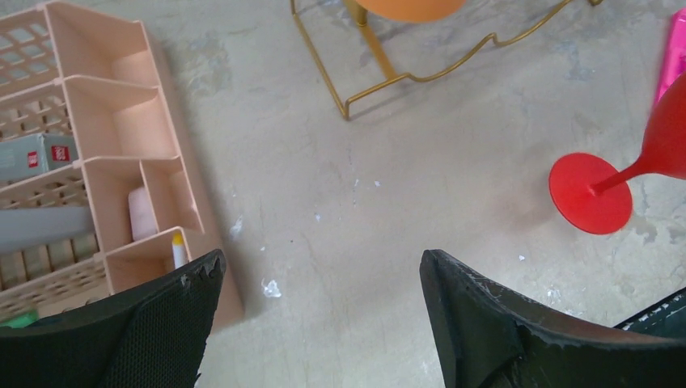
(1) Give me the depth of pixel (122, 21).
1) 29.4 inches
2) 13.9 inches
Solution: 2)
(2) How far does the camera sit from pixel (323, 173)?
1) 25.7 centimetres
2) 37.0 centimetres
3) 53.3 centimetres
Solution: 2)
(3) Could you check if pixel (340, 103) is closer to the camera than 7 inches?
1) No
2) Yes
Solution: 1)
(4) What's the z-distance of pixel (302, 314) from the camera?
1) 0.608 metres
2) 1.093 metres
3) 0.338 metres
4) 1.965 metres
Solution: 3)
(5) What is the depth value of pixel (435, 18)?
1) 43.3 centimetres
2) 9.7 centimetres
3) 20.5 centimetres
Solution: 3)
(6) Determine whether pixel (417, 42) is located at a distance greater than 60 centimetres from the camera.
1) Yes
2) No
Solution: 2)
